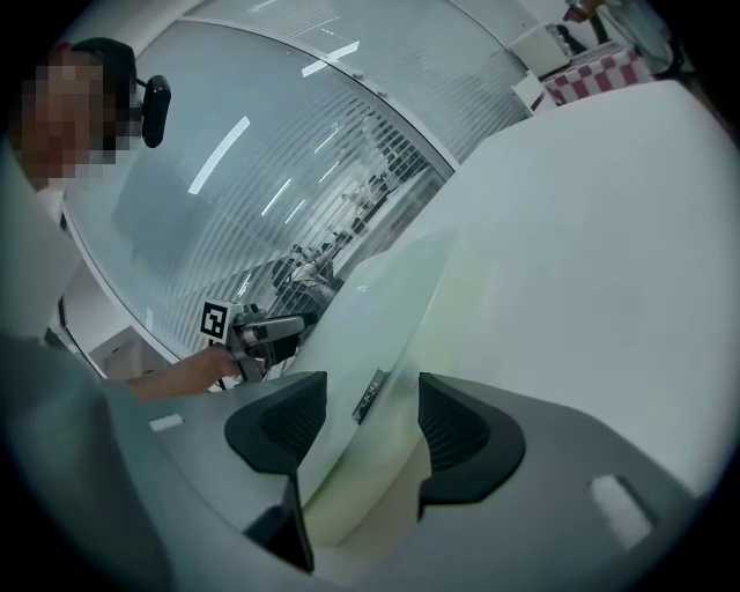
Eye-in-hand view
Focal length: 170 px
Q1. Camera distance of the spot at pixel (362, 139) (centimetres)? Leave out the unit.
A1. 40

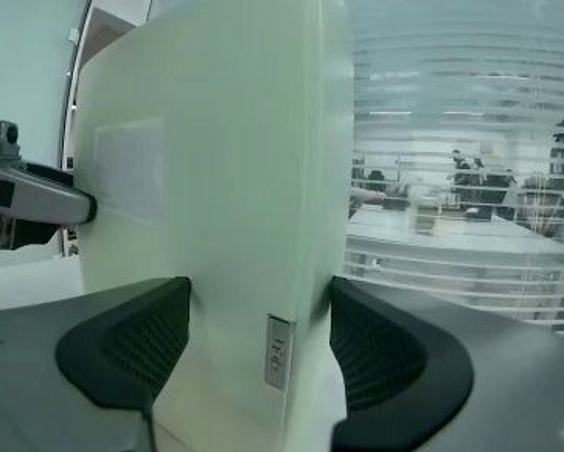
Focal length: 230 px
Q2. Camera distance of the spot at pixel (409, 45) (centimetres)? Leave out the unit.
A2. 29

